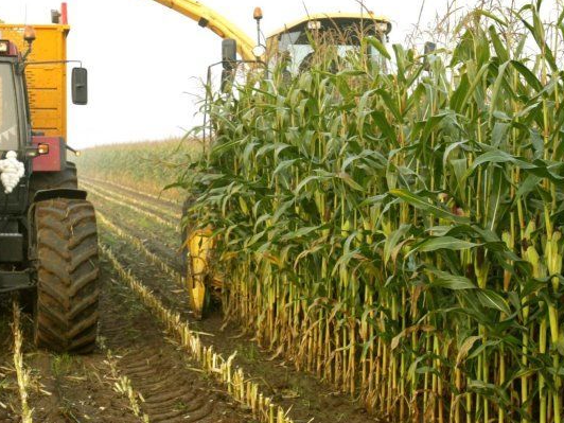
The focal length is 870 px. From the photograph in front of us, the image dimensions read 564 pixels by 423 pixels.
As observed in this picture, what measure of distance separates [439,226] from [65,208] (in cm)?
344

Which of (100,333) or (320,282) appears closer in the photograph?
(320,282)

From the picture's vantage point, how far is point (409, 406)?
4858 mm

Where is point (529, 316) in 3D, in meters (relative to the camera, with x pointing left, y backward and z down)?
(-1.09, -3.96, 0.46)

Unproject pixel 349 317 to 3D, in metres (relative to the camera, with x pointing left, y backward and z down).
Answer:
(-0.41, -5.43, 0.65)

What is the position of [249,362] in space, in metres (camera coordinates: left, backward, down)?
(0.24, -6.55, 1.13)

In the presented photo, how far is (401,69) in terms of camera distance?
16.2 feet

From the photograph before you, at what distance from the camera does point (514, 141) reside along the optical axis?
4.09 metres

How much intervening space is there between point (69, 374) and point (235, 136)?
8.38 ft

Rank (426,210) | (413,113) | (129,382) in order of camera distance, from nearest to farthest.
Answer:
(426,210) → (413,113) → (129,382)

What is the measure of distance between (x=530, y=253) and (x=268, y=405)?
201cm

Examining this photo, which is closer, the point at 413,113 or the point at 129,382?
the point at 413,113

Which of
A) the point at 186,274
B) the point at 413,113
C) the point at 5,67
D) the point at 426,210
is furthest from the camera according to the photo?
the point at 186,274

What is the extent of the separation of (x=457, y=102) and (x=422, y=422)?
1767 millimetres

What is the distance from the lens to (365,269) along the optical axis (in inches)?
201

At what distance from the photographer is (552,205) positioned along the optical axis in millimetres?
3752

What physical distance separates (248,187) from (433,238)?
9.43 ft

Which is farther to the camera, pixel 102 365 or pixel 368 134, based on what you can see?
pixel 102 365

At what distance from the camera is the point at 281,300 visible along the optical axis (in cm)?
670

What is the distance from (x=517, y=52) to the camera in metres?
4.24

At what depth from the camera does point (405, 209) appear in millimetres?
4825

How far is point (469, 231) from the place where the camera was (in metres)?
3.80

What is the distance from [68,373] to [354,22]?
666 cm
